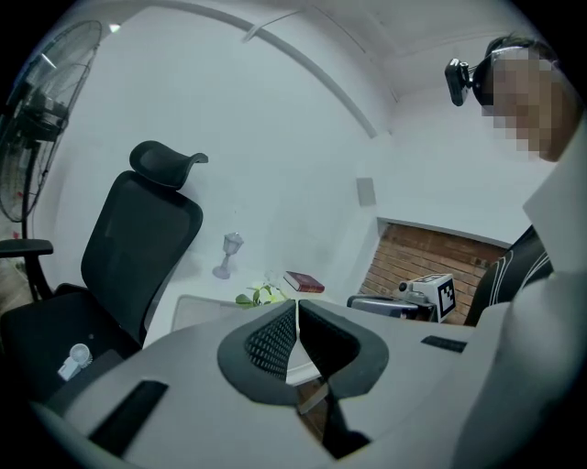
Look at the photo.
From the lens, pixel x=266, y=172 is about 0.664 metres away.
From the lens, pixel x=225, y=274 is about 0.505 metres away.
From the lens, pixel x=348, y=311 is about 0.078 metres away.
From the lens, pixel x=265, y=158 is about 0.645 metres away.
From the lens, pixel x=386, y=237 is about 0.988 metres away.
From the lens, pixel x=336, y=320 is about 0.071 metres away.
